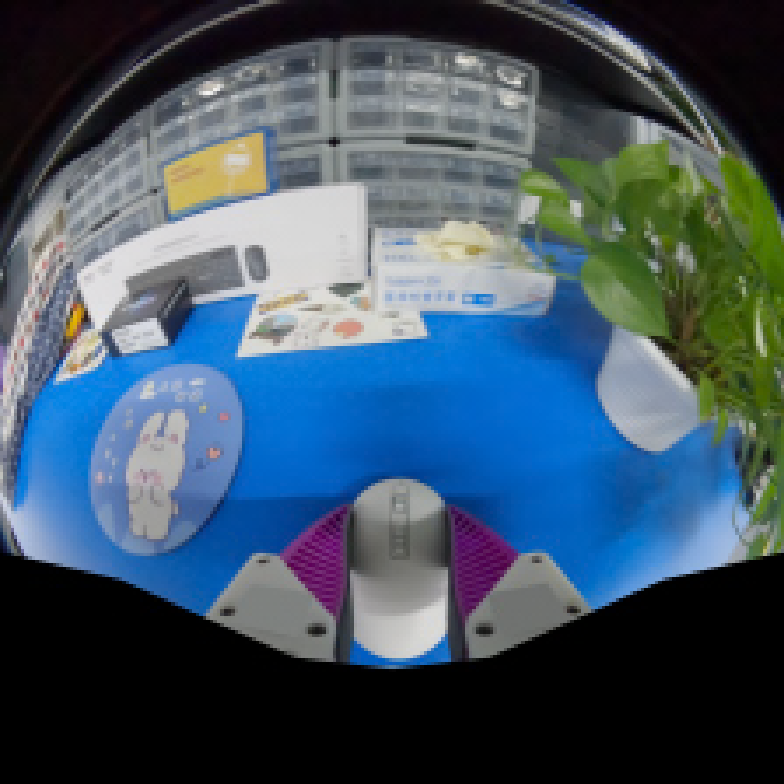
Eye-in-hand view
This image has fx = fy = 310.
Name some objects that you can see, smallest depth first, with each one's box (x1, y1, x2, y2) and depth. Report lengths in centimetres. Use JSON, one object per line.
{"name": "round bunny mouse pad", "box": [91, 364, 242, 556], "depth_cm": 21.8}
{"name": "yellow and blue box", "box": [161, 126, 280, 220], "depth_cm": 24.4}
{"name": "small black box", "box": [102, 280, 192, 357], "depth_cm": 28.0}
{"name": "clear plastic drawer cabinet", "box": [276, 144, 336, 189], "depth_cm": 30.8}
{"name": "blue and white box", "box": [371, 228, 556, 315], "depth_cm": 31.6}
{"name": "white keyboard box", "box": [77, 182, 368, 329], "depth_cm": 33.5}
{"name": "sticker sheet", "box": [238, 284, 427, 357], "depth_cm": 34.6}
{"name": "clear plastic drawer cabinet", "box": [336, 140, 528, 228], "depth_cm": 35.3}

